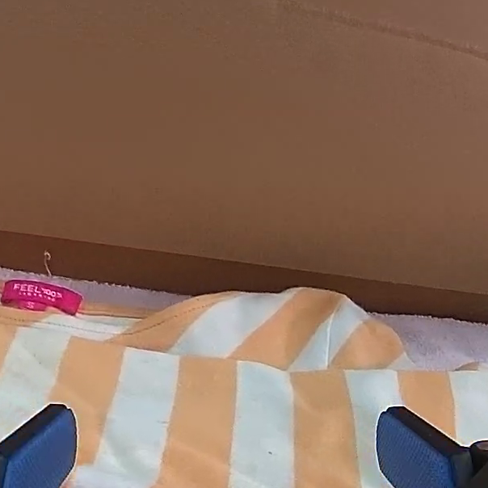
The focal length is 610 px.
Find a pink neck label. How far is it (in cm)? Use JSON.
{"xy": [40, 296], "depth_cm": 27.5}
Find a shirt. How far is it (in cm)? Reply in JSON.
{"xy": [225, 379], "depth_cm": 25.2}
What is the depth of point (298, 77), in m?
0.259
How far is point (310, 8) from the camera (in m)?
0.241
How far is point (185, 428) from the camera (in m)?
0.227
